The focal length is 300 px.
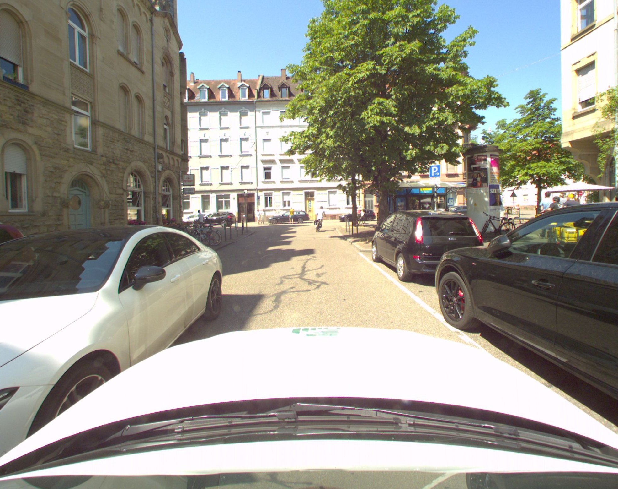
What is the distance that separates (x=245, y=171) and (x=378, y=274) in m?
34.6

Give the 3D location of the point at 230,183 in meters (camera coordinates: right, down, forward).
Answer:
(-10.22, -7.85, 39.02)

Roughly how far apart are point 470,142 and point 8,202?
140 ft

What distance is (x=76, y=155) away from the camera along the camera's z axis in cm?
1122

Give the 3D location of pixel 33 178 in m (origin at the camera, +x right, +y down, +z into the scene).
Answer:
(-8.76, -2.10, 9.60)

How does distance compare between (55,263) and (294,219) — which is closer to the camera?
(55,263)

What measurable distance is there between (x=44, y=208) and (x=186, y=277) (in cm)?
983

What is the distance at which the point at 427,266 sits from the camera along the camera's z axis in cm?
628

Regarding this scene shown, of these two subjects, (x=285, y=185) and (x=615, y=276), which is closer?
(x=615, y=276)

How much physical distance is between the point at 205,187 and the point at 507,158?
33.4m

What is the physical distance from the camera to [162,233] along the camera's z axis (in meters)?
3.49

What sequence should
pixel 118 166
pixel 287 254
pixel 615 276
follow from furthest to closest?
pixel 118 166 > pixel 287 254 > pixel 615 276

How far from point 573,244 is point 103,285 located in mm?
3727

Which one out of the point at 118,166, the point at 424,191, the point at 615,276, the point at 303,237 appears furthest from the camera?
the point at 424,191

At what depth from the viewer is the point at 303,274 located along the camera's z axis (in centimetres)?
771

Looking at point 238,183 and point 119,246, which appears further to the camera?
point 238,183

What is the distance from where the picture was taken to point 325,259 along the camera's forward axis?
10055 mm

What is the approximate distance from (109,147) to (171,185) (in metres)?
6.54

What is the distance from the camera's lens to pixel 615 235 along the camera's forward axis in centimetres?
227

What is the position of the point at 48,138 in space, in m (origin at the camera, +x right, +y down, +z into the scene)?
(-8.76, -3.53, 10.01)

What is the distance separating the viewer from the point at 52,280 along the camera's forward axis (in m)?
3.53

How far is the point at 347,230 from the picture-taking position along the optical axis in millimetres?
20706

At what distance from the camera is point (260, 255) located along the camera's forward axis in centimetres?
1118
